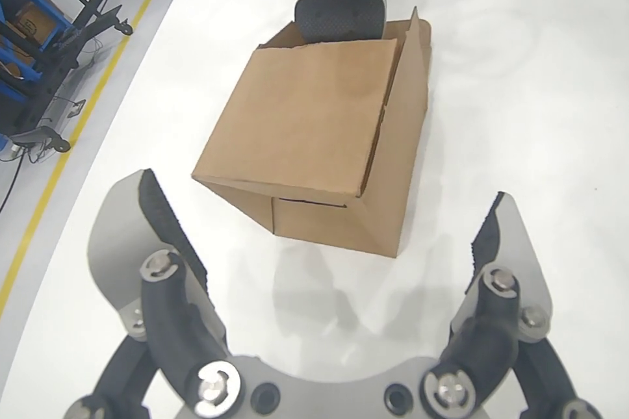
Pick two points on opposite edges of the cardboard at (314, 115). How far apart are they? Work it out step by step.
Physical span ≈ 11.3 cm
Opposite edges: (290, 238), (329, 43)
Apparent span = √((329 − 290)² + (238 − 43)²) = 199 px
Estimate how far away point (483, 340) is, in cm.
6.9
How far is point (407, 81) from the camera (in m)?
0.154
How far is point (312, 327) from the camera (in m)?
0.169
